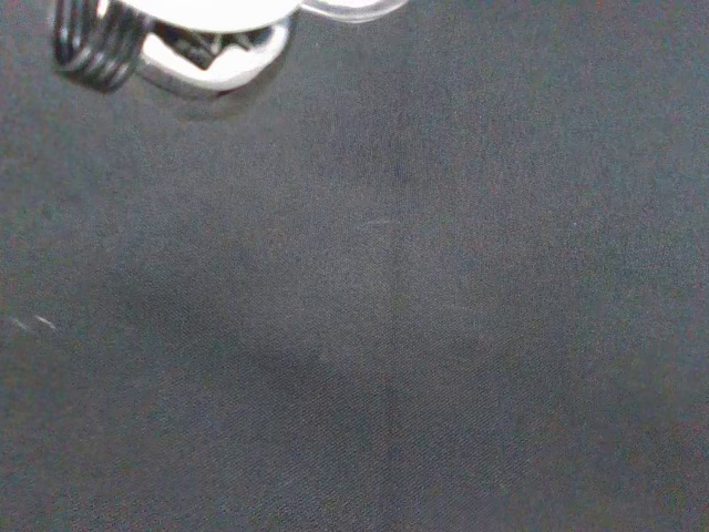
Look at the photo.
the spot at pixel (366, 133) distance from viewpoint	24.1 centimeters
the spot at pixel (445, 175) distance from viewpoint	24.2 centimeters
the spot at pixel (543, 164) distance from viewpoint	25.6 centimeters
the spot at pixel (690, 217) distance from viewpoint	26.4 centimeters
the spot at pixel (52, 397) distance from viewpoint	18.1 centimeters
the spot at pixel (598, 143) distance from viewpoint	26.7 centimeters
